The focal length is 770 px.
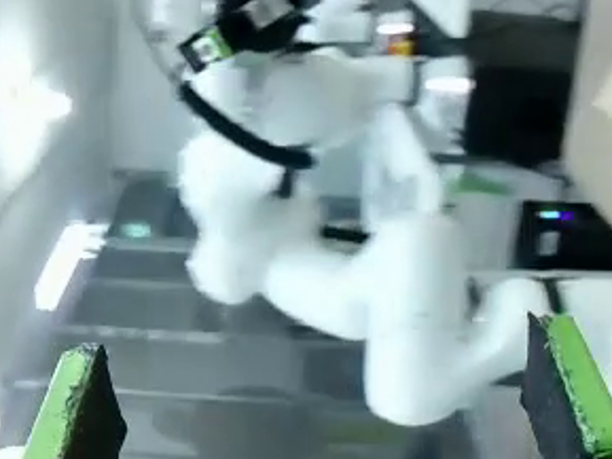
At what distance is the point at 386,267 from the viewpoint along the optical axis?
0.86m

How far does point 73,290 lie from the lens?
4.47m

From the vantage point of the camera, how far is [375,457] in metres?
3.68

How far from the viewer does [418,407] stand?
2.694 ft

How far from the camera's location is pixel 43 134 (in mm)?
3704

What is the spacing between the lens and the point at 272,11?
0.59 meters

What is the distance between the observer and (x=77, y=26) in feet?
13.50

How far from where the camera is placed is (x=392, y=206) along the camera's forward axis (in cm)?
234.3

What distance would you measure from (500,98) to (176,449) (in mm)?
2522

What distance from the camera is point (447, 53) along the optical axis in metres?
1.89

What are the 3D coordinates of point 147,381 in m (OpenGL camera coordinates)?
(-0.835, -0.814, -3.977)

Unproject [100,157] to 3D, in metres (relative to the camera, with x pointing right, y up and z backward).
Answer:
(-1.279, 0.439, -4.669)

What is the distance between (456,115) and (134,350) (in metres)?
2.81

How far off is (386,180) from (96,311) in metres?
2.49

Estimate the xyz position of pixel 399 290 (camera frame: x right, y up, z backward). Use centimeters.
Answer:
(10.2, -6.8, -84.2)
